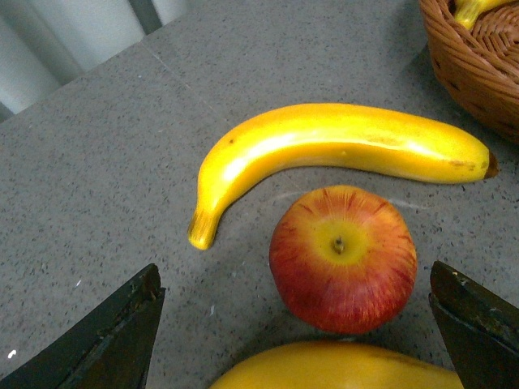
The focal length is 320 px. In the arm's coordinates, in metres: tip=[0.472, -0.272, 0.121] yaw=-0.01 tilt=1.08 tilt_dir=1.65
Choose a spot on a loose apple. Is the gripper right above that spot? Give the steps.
Loose apple: pixel (342, 259)
Spot straight below the gripper: (293, 300)
Gap right in the image ≈ 0.021 m
Gap up in the image ≈ 0.015 m
Image right, in the arm's axes = (cos(yaw), sin(yaw)) = (cos(-0.01), sin(-0.01)) = (1.000, -0.010)
Image up, in the arm's axes = (-sin(yaw), cos(yaw)) = (0.010, 1.000)
Move = gap right × image right + gap up × image up = 0.021 × (1.000, -0.010) + 0.015 × (0.010, 1.000) = (0.021, 0.015) m
Target = tip + move = (0.472, -0.272) + (0.021, 0.015) = (0.493, -0.257) m
Length of the move = √(0.021² + 0.015²) = 0.026 m
Lined up (within 0.02 m)? 0.026 ≥ 0.02, so no
